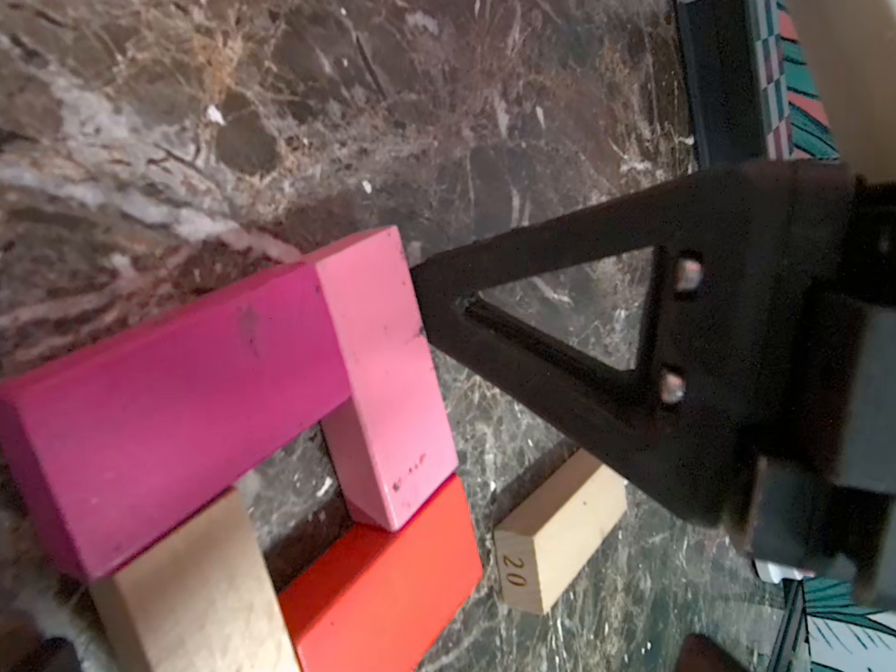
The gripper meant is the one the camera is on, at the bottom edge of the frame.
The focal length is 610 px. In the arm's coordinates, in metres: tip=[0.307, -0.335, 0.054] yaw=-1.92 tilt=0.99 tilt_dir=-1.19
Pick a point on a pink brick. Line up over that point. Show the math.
Pink brick: pixel (387, 432)
Spot straight below the gripper: (271, 631)
Offset right in the image ≈ 0.032 m
Offset up in the image ≈ 0.033 m
Image right, in the arm's axes = (cos(yaw), sin(yaw)) = (cos(-1.92), sin(-1.92)) = (-0.342, -0.940)
Image up, in the arm's axes = (-sin(yaw), cos(yaw)) = (0.940, -0.342)
Move = offset right × image right + offset up × image up = 0.032 × (-0.342, -0.940) + 0.033 × (0.940, -0.342) = (0.020, -0.041) m
Target = tip + move = (0.307, -0.335) + (0.020, -0.041) = (0.327, -0.376) m
Distance to move = √(0.020² + (-0.041)²) = 0.046 m
Already lined up (within 0.02 m)? 0.046 ≥ 0.02, so no
